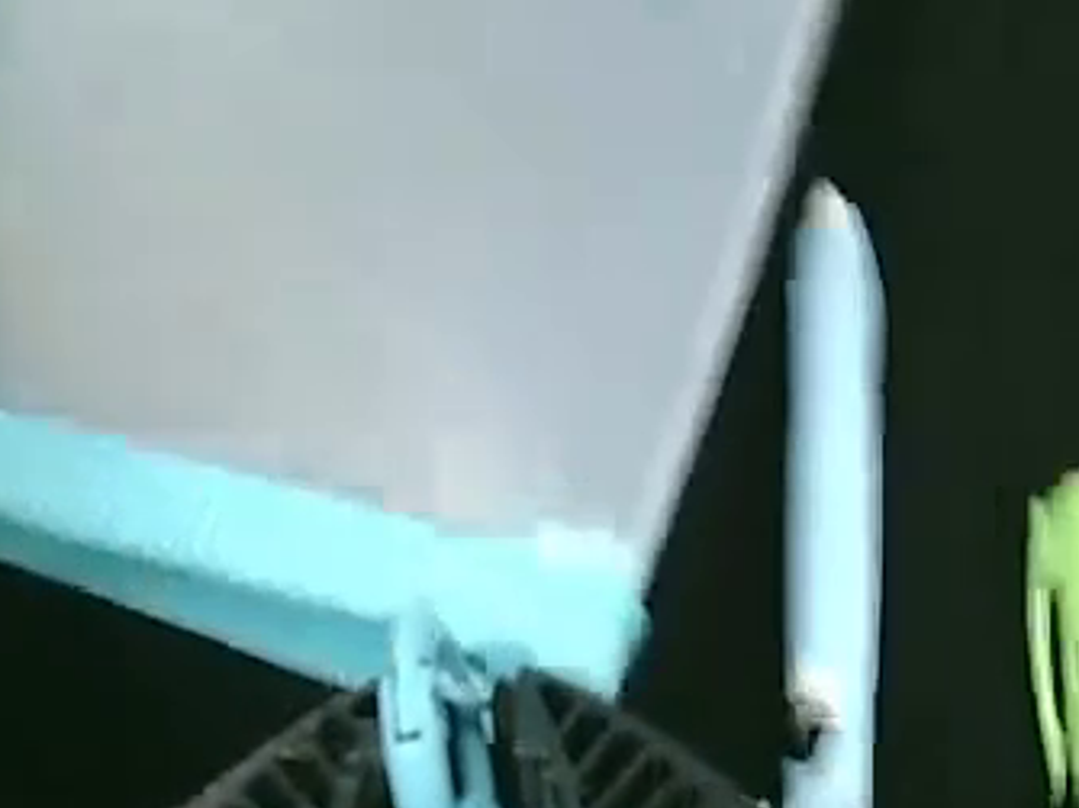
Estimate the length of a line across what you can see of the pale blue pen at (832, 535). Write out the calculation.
Real size ≈ 1.3 cm
Endpoints: (787, 535), (880, 536)
Size in the image = sqrt((880 - 787)^2 + (536 - 535)^2) = 93 px
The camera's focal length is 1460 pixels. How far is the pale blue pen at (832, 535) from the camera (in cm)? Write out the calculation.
Depth = focal length * real size / size in the image = 1460 * 1.3 / 93 = 20.4 cm
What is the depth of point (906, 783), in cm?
19.5
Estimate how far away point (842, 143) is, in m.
0.218
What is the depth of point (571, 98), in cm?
21.7
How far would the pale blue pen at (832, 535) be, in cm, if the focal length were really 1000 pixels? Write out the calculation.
Depth = focal length * real size / size in the image = 1000 * 1.3 / 93 = 14.0 cm
